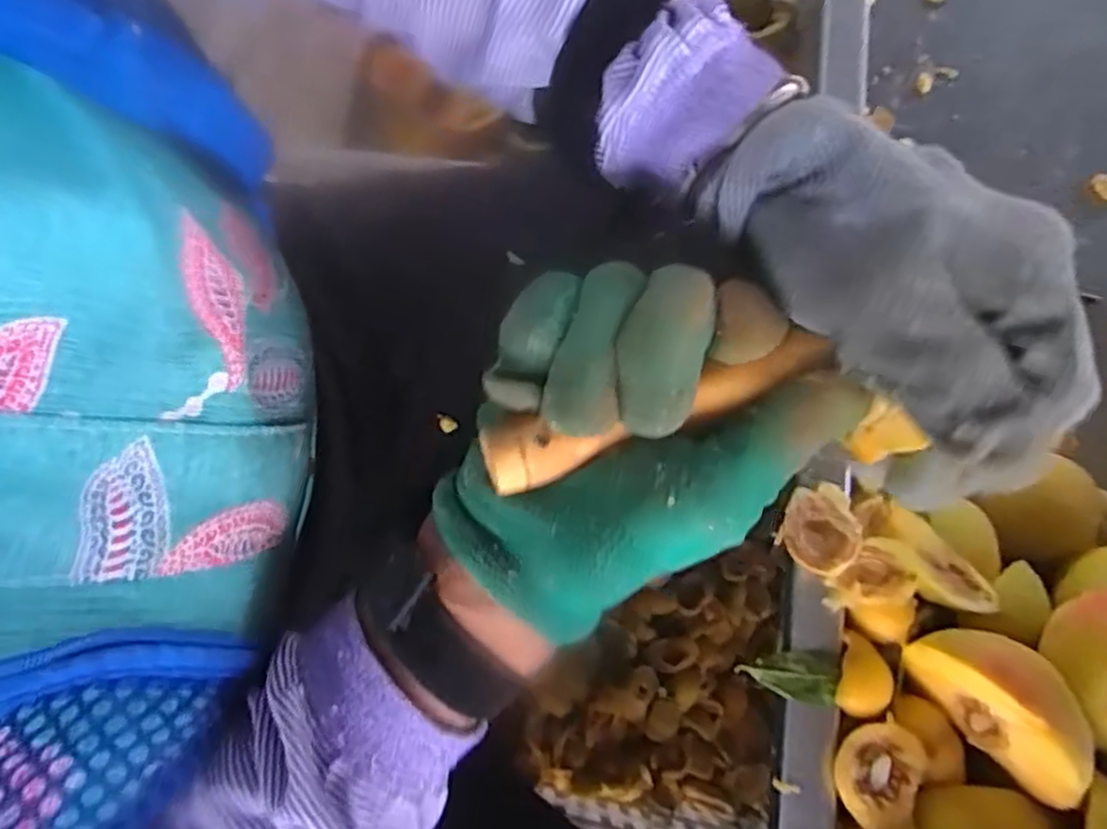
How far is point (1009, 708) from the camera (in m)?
0.250
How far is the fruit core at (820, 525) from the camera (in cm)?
30.1
